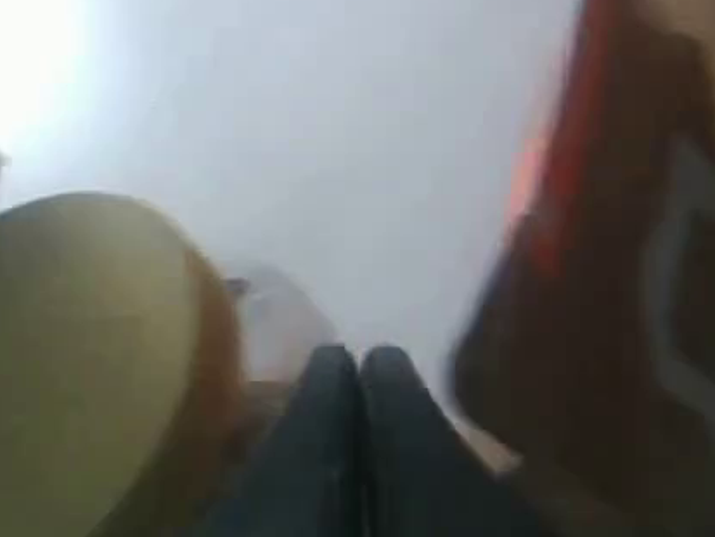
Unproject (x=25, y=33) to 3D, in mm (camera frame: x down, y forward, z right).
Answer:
(-138, 489, -195)

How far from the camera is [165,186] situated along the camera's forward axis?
401 mm

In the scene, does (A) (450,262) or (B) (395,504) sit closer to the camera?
(B) (395,504)

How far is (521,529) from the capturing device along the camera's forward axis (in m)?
0.076

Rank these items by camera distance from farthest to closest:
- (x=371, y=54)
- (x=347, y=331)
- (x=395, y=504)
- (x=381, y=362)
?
(x=371, y=54), (x=347, y=331), (x=381, y=362), (x=395, y=504)

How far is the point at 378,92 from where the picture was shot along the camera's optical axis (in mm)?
392

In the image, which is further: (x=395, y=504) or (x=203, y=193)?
(x=203, y=193)

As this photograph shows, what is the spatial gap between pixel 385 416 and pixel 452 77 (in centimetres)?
30.8

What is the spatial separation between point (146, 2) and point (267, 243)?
0.193 m

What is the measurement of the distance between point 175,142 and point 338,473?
347mm

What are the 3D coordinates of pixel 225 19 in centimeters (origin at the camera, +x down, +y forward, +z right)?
(-13.3, 44.6, -7.1)

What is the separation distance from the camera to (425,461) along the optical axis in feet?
0.287

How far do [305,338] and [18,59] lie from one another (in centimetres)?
26.8

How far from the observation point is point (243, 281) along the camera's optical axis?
361 millimetres

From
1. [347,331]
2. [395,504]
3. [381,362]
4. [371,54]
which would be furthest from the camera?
[371,54]

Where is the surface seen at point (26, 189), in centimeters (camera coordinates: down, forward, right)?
(-4.0, 42.5, -16.6)

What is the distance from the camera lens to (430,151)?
0.367 meters

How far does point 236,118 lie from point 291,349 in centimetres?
13.0

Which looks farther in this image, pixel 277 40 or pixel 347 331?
pixel 277 40

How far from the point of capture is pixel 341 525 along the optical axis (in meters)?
0.081

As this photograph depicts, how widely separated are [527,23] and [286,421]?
12.95 inches

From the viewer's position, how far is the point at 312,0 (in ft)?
1.424

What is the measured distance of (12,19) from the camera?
50.0 cm
